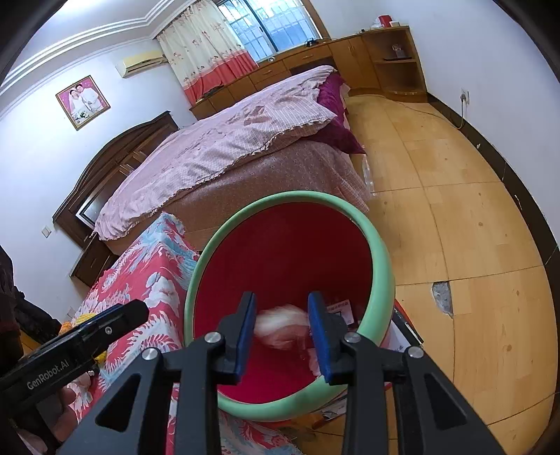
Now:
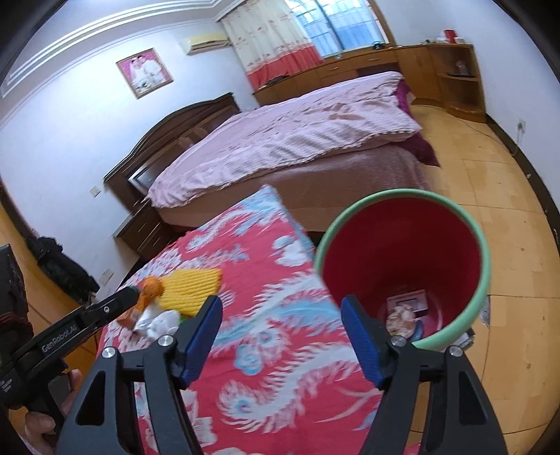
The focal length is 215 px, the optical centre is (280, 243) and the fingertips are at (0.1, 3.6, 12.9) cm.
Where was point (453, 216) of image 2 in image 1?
[338, 213]
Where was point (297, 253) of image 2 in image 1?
[158, 292]
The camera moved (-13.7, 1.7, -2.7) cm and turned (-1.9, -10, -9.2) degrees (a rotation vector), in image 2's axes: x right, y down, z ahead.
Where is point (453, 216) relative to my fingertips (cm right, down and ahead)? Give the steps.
In image 1: (338, 213)
Lens distortion: too large to triangulate
Depth ~ 22.4 cm
Right of the camera ~ 23.8 cm
Down from the camera ~ -3.7 cm
From the fingertips = (right, down, depth) - fingertips = (23.8, -3.7, 22.4) - (0.1, 3.6, 12.9) = (23.7, -7.3, 9.5) cm
If I closed now, would that point be between the fingertips? no
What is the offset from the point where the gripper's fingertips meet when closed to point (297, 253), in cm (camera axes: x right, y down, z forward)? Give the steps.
In image 1: (158, 292)
Lens distortion: too large to triangulate
Depth ~ 27.7 cm
Right of the camera = (x - centre x) * depth / focal length = (297 - 280) * 27.7 / 215 = 2.2 cm
Down from the camera = (y - centre y) * depth / focal length = (253 - 243) * 27.7 / 215 = 1.3 cm
From the fingertips = (right, down, depth) - fingertips = (2.2, 1.3, 27.7) - (0.1, 3.6, 12.9) = (2.1, -2.3, 14.8) cm
If I closed now, would that point be between the fingertips? no
